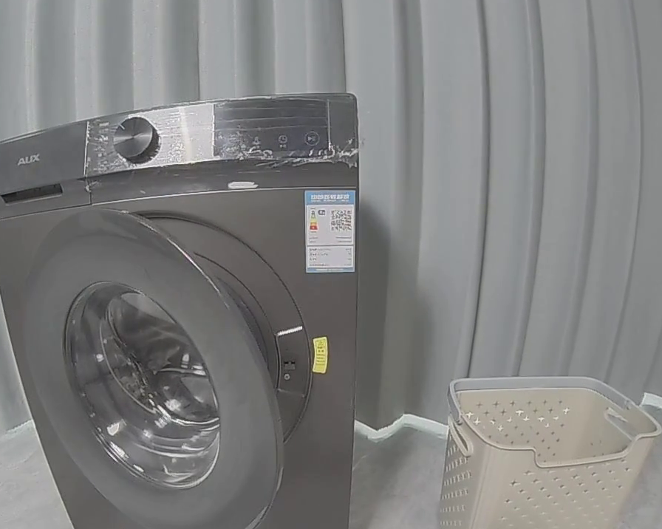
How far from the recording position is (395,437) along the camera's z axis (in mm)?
1130

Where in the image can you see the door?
(154, 376)

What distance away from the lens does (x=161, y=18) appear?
3.015 ft

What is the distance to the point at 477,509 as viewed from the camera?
54.9cm

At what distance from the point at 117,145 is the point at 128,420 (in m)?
0.428

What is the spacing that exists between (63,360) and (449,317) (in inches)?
40.16

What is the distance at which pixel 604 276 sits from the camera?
45.27 inches

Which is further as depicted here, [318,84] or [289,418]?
[318,84]

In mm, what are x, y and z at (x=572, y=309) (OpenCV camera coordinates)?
(793, 117, 1148)

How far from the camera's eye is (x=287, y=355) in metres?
0.551

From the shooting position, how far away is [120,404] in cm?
54.3

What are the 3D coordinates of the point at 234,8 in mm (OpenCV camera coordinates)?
(-236, -688, 929)

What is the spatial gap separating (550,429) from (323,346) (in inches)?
24.47

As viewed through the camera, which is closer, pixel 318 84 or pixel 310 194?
pixel 310 194

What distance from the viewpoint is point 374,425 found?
1150mm

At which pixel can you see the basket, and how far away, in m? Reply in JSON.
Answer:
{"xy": [541, 466], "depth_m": 0.509}

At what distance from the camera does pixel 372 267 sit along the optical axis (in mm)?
1087

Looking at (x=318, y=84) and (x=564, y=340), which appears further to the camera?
(x=564, y=340)

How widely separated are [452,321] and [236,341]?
937mm
